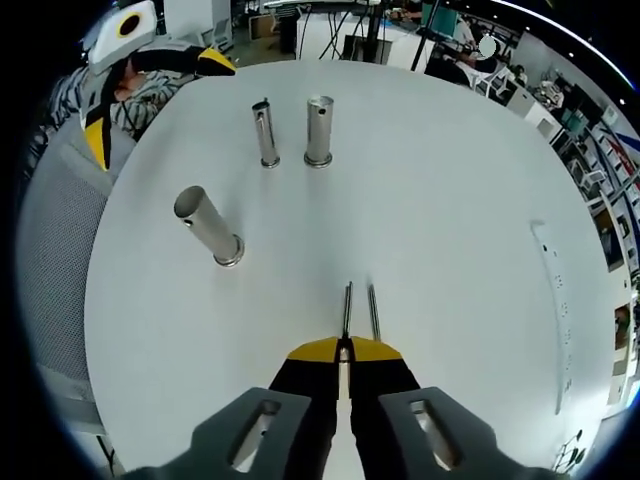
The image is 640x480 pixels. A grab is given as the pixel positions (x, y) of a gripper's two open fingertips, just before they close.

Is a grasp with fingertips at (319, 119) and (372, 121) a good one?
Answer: No

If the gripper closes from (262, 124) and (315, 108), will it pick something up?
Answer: No

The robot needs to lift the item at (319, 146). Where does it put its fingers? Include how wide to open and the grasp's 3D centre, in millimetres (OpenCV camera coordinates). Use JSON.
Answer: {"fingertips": [[293, 131], [344, 133]], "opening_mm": 42, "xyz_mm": [-12, -93, 158]}

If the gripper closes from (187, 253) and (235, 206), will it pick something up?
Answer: Yes

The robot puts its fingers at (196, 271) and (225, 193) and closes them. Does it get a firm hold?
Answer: Yes

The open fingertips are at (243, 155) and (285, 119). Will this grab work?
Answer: Yes

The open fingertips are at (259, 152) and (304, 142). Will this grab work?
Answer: No

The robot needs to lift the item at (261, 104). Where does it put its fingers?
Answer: [[245, 140], [286, 131]]

